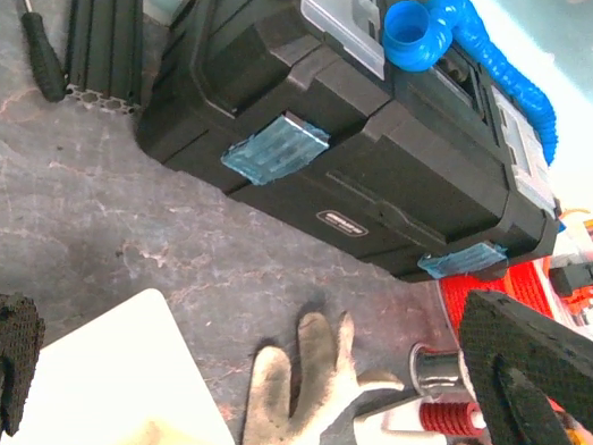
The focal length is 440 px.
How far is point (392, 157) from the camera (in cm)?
33.1
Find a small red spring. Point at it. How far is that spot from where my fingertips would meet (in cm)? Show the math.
Where the fingertips would meet: at (256, 336), depth ≈ 9.5 cm
Small red spring: at (448, 419), depth ≈ 43.4 cm
Ahead = object depth - fingertip depth = 43.4 - 9.5 = 33.9 cm
Right of the fingertips ≈ 19.3 cm
Down from the fingertips ≈ 20.3 cm
Total distance = √(ahead² + right² + down²) = √(33.9² + 19.3² + 20.3²) = 44.0 cm
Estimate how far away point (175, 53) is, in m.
0.389
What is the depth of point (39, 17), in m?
0.355
